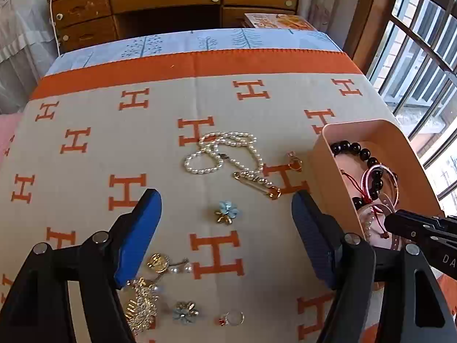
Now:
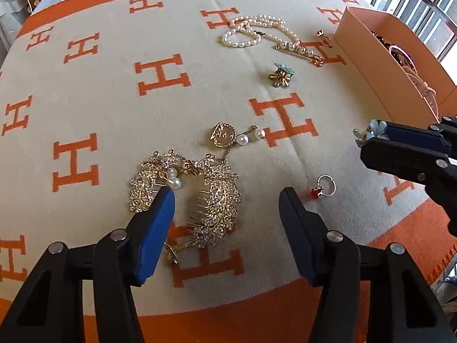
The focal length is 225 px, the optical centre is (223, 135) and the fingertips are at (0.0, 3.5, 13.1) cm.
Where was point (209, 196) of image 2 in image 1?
[136, 306]
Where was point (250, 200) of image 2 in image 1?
[169, 312]
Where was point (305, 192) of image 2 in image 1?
[214, 318]
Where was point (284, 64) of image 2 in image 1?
[231, 203]
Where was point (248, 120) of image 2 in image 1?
[183, 253]
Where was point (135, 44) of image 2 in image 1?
[115, 150]
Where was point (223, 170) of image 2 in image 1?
[150, 291]
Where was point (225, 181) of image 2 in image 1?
[148, 299]
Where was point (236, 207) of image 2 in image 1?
[155, 317]
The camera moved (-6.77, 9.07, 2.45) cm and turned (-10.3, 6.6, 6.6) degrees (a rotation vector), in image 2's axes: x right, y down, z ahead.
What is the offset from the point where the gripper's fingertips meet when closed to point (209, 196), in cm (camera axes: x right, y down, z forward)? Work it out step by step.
Match in image 1: (136, 306)
Lens distortion: too large to triangulate
Depth: about 13.2 cm
Right of the camera = (x - centre x) * depth / focal length = (209 - 223) * 13.2 / 225 = -0.8 cm
Down from the camera = (y - centre y) * depth / focal length = (196 - 135) * 13.2 / 225 = 3.6 cm
From the fingertips = (right, down, depth) - fingertips = (-0.8, 3.6, 13.2) - (0.0, 3.5, 13.1) = (-0.8, 0.1, 0.1) cm
Between the fingers? yes
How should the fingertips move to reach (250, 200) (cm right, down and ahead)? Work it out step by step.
Match in image 1: (169, 312)
Lens distortion: too large to triangulate
Depth: about 14.5 cm
Right of the camera = (x - centre x) * depth / focal length = (250 - 223) * 14.5 / 225 = 1.7 cm
Down from the camera = (y - centre y) * depth / focal length = (200 - 135) * 14.5 / 225 = 4.2 cm
From the fingertips = (right, down, depth) - fingertips = (1.7, 4.2, 14.5) - (0.0, 3.5, 13.1) = (1.7, 0.7, 1.4) cm
Between the fingers? maybe
